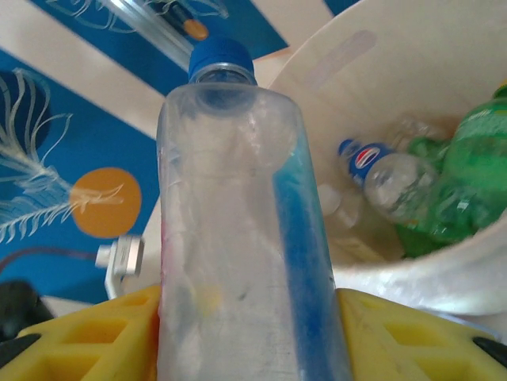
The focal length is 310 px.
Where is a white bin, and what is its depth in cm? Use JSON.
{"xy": [428, 59], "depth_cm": 31.6}
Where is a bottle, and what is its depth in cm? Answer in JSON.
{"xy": [249, 313], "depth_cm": 7.3}
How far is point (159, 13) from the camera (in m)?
0.71
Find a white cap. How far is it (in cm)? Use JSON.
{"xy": [329, 198], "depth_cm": 34.3}
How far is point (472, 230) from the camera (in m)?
0.20
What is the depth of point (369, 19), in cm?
30.3
